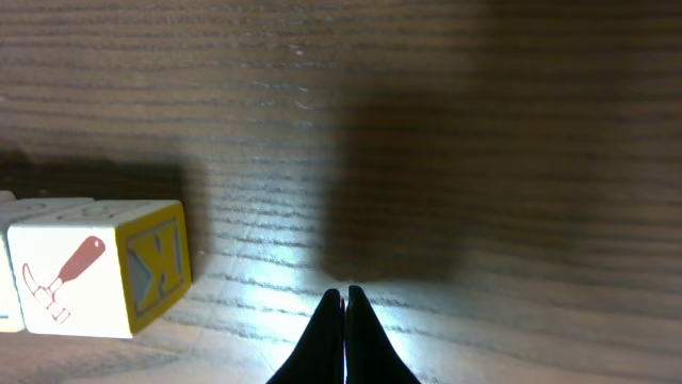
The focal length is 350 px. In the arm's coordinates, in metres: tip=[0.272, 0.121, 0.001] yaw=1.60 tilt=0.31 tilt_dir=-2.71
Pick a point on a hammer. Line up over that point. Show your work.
Hammer: at (88, 252)
Going straight down, the gripper lands at: (342, 295)
Gap right in the picture ≈ -0.058 m
Gap up in the picture ≈ 0.021 m
Picture right, in the arm's axes = (cos(yaw), sin(yaw)) = (cos(1.60), sin(1.60)) = (-0.029, 1.000)
Picture up, in the arm's axes = (-sin(yaw), cos(yaw)) = (-1.000, -0.029)
Move = gap right × picture right + gap up × picture up = -0.058 × (-0.029, 1.000) + 0.021 × (-1.000, -0.029) = (-0.019, -0.059) m
Goal = tip + move = (0.272, 0.121) + (-0.019, -0.059) = (0.253, 0.062) m
Length of the move = √((-0.019)² + (-0.059)²) = 0.062 m
Lined up before moving (within 0.02 m)? 0.062 ≥ 0.02, so no
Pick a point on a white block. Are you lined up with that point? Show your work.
White block: at (27, 208)
Going straight down, the gripper lands at: (342, 295)
Gap right in the picture ≈ -0.092 m
Gap up in the picture ≈ 0.027 m
Picture right, in the arm's axes = (cos(yaw), sin(yaw)) = (cos(1.60), sin(1.60)) = (-0.029, 1.000)
Picture up, in the arm's axes = (-sin(yaw), cos(yaw)) = (-1.000, -0.029)
Move = gap right × picture right + gap up × picture up = -0.092 × (-0.029, 1.000) + 0.027 × (-1.000, -0.029) = (-0.024, -0.093) m
Goal = tip + move = (0.272, 0.121) + (-0.024, -0.093) = (0.248, 0.028) m
Length of the move = √((-0.024)² + (-0.093)²) = 0.096 m
Lined up (within 0.02 m)? 0.096 ≥ 0.02, so no
